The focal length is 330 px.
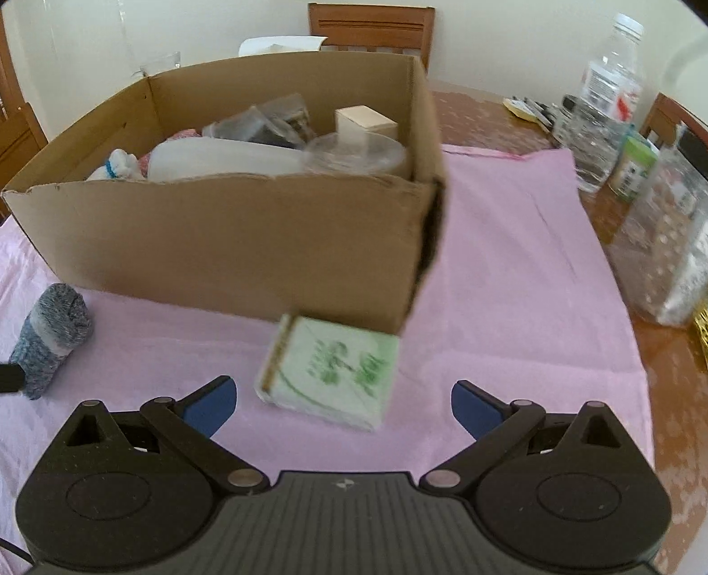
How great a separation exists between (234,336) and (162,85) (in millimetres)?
297

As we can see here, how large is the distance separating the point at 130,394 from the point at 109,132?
25.3 cm

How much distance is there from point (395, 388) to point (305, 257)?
8.3 cm

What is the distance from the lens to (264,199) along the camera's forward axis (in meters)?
0.116

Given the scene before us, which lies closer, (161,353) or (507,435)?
(507,435)

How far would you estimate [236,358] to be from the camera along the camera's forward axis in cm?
17.8

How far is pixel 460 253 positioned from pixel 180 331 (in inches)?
7.76

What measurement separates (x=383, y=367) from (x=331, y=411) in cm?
3.2

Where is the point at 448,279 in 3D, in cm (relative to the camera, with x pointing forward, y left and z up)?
(21.7, -6.2, 0.6)

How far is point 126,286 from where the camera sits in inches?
7.44

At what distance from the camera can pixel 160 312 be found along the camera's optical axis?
7.71 inches

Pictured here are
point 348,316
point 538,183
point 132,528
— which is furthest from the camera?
point 538,183

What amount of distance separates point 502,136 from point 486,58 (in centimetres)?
76.8

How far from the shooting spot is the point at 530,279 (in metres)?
0.219

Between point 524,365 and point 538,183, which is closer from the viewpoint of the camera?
point 524,365

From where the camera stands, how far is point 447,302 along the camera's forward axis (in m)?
0.205

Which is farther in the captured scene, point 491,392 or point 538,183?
point 538,183

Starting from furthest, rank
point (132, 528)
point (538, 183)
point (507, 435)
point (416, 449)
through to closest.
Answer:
1. point (538, 183)
2. point (416, 449)
3. point (507, 435)
4. point (132, 528)

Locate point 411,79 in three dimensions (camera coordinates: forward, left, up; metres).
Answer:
(0.252, -0.052, 0.185)

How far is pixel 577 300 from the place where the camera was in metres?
0.208

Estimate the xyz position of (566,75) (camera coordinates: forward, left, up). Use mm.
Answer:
(805, -734, 740)

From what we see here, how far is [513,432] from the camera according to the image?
0.071m

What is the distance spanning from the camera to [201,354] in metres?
0.179
